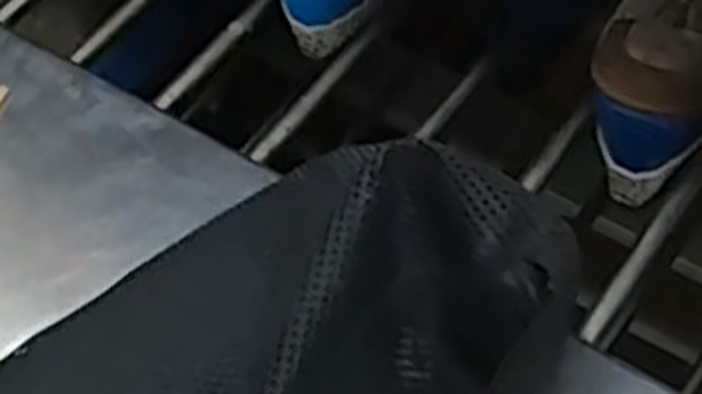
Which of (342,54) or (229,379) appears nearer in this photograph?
(229,379)

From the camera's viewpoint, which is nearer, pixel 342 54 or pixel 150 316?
pixel 150 316

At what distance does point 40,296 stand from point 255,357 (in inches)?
6.57

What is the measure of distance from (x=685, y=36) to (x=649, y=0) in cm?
2.9

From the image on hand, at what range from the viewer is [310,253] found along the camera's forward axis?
1.261ft

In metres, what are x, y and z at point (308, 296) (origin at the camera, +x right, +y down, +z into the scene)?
(-0.013, 0.032, 0.374)

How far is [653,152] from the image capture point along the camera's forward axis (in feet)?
1.689

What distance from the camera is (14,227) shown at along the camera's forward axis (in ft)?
1.701

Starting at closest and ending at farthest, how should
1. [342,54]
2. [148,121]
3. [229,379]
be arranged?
[229,379], [148,121], [342,54]

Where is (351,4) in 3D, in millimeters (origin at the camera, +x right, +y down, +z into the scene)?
(1, -102, 605)

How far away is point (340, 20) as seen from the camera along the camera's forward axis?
614 mm

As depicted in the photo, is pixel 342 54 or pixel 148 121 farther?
pixel 342 54

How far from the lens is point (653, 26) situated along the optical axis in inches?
20.32

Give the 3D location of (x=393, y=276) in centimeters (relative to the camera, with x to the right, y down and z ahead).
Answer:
(1.5, 2.8, 39.7)

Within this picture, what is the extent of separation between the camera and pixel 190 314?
0.399 meters

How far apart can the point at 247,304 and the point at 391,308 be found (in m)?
0.050

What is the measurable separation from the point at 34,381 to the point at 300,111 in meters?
0.235

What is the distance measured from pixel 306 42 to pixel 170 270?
0.227 metres

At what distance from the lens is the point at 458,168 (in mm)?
380

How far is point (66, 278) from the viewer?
1.669 ft

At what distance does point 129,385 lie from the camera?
385 millimetres

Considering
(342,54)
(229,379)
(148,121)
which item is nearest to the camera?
(229,379)
